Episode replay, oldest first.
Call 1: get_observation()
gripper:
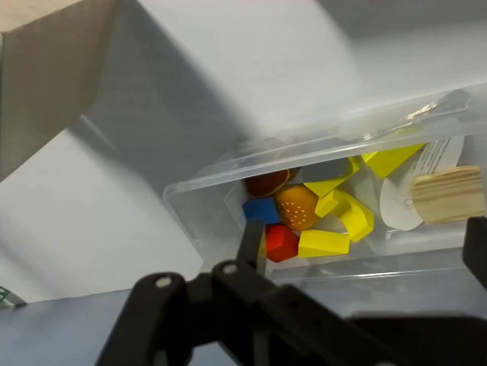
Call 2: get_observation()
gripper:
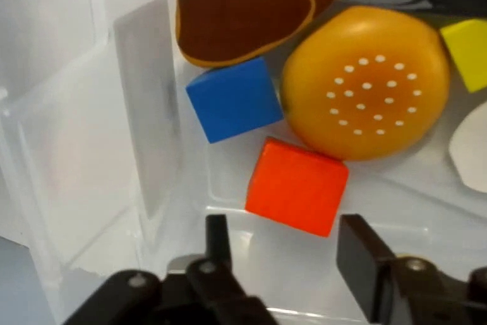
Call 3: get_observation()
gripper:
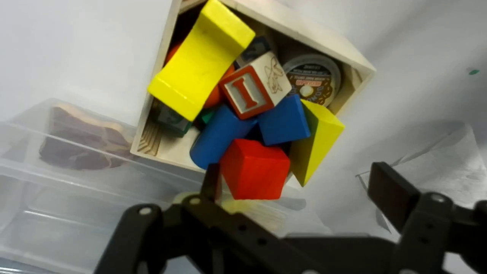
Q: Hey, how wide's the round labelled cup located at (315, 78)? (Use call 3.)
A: 3.3 centimetres.
